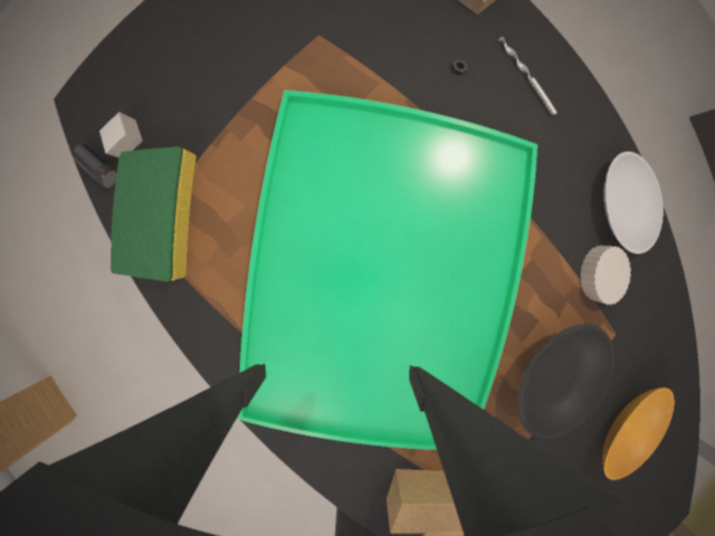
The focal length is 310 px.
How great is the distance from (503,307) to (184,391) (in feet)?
4.511

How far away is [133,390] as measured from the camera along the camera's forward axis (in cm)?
117.2

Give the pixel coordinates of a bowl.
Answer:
(565, 381)

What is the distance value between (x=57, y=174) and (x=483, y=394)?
78.11 inches

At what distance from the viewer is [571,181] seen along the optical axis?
9.80 inches

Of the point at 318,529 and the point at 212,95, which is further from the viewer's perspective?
the point at 318,529

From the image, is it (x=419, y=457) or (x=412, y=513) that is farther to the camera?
(x=419, y=457)

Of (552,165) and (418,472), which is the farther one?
(418,472)

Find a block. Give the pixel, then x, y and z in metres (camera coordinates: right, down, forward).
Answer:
(120, 135), at (-0.220, -0.123, 0.214)

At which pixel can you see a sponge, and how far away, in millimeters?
[152,213], 221 millimeters

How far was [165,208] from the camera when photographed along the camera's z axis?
8.68 inches

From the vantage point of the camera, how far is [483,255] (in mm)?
252

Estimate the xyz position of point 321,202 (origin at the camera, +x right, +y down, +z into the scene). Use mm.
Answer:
(-29, -53, 248)

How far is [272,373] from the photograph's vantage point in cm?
26.2

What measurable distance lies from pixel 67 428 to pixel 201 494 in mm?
1052

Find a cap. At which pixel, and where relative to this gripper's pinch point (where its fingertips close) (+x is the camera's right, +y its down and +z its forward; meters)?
(606, 274), offset (0.248, -0.042, 0.098)

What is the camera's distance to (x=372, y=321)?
0.257m

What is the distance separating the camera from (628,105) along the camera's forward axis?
1043 mm

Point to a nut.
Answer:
(457, 69)

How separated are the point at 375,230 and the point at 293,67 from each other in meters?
0.167

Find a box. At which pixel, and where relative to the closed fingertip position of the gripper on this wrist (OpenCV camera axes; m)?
(421, 503), offset (0.068, 0.167, 0.089)

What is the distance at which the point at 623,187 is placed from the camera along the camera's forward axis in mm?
245

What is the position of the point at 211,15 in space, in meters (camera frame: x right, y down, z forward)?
(-0.154, -0.268, 0.230)
